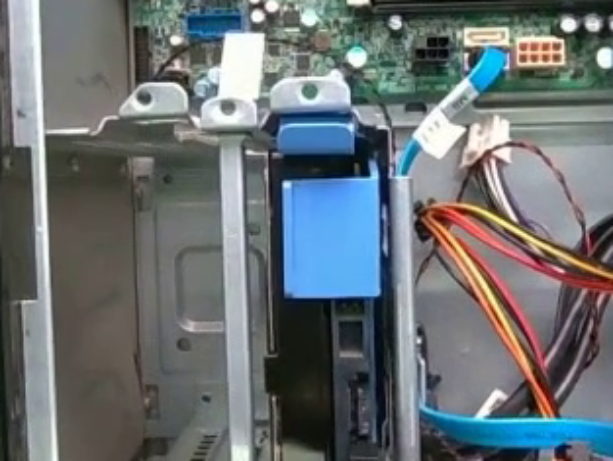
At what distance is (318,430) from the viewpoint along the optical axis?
0.581 feet

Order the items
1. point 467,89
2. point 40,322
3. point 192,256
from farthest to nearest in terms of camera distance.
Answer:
point 192,256, point 467,89, point 40,322

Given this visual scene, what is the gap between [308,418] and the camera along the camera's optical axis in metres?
0.18

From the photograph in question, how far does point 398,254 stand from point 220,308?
0.535 ft

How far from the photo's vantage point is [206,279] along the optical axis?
0.33 meters

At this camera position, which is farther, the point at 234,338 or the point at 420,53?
the point at 420,53

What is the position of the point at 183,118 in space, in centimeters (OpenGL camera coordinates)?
(-2.7, 2.5, -17.2)

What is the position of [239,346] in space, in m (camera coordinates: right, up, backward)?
(-0.015, -0.026, -0.176)

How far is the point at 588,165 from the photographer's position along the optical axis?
315 millimetres

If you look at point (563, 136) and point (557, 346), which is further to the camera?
point (563, 136)

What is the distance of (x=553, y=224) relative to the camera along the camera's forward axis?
0.32 meters

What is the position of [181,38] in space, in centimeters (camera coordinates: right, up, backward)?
(-4.9, 7.5, -30.2)

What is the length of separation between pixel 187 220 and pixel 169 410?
81 millimetres

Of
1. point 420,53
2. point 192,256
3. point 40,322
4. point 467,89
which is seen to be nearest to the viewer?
point 40,322

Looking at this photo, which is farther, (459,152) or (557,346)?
(459,152)

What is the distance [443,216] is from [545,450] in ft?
0.29

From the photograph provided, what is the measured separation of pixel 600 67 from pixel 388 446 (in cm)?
19.0

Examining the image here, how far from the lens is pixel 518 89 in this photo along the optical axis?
30.7 centimetres

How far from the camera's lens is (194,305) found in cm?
33.0

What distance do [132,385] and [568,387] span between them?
16.5 cm

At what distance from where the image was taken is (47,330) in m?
0.17

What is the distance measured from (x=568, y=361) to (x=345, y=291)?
0.12m

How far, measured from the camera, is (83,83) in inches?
10.44
